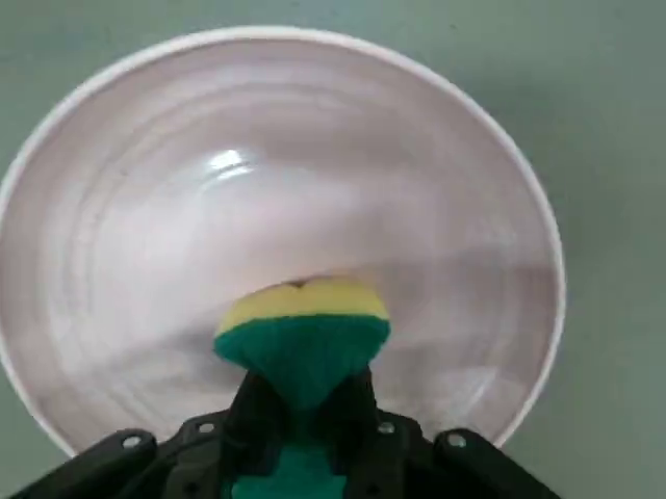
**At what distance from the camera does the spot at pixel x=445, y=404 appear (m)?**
Roughly 0.169 m.

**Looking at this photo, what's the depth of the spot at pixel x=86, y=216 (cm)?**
Its depth is about 14.3 cm.

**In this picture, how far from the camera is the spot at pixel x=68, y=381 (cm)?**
It's about 15.7 cm away.

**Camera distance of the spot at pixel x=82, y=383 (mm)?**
The depth is 160 mm.

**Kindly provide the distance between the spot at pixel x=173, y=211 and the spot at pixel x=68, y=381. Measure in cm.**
My estimate is 8.1 cm.

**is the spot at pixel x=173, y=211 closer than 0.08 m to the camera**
no

